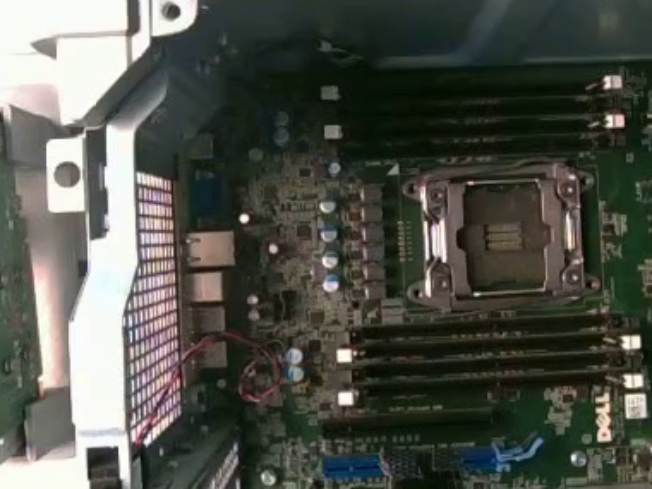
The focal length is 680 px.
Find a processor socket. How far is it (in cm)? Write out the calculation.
Position in the image: (501, 225)
Endpoints: (425, 240), (581, 232)
Apparent span = √((581 - 425)² + (240 - 232)²) = 156 px
True span ≈ 8.3 cm
Depth = focal length × true span / apparent span = 680 × 8.3 / 156 = 36.2 cm
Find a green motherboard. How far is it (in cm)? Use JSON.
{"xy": [493, 335], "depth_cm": 36.0}
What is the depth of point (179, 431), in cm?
30.8
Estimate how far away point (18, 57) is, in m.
0.38
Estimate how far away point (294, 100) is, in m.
0.36
